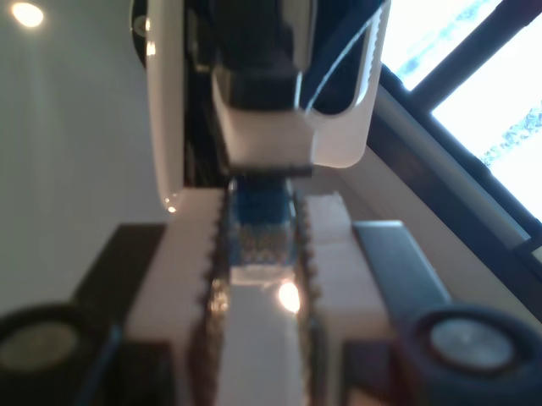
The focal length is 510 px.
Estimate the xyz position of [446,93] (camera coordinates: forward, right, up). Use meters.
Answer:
(2.393, 0.819, 0.520)

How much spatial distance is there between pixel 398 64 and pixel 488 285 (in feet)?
3.678

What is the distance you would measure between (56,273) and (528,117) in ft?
6.917

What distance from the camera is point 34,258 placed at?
204.0cm

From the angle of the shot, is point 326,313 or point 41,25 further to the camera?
point 41,25

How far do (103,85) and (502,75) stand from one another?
5.591 ft

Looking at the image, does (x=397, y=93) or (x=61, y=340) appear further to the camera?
(x=397, y=93)

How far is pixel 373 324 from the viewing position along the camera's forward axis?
0.078 meters

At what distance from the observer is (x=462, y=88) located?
92.97 inches

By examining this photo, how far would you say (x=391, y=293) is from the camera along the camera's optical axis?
0.282 feet

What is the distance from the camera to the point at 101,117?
2.114 meters

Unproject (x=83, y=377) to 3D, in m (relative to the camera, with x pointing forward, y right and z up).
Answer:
(0.065, -0.023, -0.022)

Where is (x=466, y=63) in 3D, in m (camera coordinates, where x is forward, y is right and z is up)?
(2.317, 0.878, 0.635)

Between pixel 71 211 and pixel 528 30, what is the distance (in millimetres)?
2032

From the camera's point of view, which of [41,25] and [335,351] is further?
[41,25]

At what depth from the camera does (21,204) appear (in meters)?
2.021

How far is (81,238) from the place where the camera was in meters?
2.093

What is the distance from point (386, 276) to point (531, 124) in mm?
2508

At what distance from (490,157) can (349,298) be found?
2520mm

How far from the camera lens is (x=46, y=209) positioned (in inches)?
80.71

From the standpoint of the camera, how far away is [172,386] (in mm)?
68
